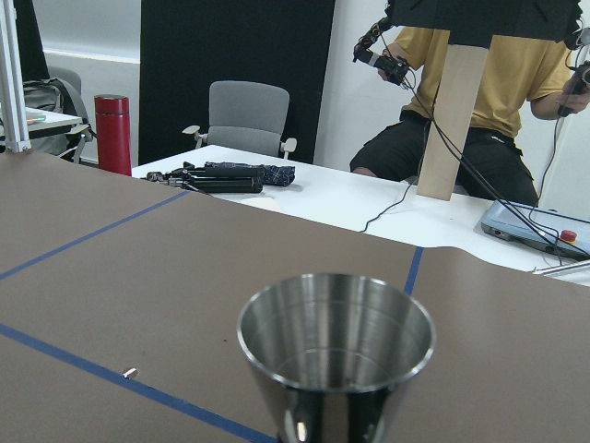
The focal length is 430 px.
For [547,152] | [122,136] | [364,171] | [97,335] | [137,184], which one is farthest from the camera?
[547,152]

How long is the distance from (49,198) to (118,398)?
1.487ft

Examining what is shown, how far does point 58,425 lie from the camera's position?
299mm

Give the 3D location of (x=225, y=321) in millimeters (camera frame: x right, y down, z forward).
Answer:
(-70, 97, 425)

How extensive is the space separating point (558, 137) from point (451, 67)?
4.700 ft

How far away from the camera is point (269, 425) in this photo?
31.7 centimetres

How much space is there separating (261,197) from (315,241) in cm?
38.9

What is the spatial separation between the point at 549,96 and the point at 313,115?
4.101 ft

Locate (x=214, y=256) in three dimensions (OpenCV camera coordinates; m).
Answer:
(-0.104, 0.041, 0.548)

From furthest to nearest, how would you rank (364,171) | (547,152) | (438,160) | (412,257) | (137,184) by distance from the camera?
(547,152), (364,171), (438,160), (137,184), (412,257)

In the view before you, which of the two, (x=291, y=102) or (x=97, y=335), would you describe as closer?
(x=97, y=335)

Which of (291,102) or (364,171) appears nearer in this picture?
(364,171)

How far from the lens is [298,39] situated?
229.6cm

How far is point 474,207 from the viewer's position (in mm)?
1154

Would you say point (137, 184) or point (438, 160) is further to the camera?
point (438, 160)

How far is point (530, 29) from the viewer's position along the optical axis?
99.1cm

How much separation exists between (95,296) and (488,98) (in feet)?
4.718

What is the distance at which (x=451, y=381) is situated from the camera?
0.377 meters

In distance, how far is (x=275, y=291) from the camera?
27.7 centimetres

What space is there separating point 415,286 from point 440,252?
11.1cm

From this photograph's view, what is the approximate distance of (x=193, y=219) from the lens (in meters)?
0.648

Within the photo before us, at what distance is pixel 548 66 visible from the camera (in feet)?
4.629

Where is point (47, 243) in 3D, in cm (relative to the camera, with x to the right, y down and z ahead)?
(-31.1, 2.4, 53.6)
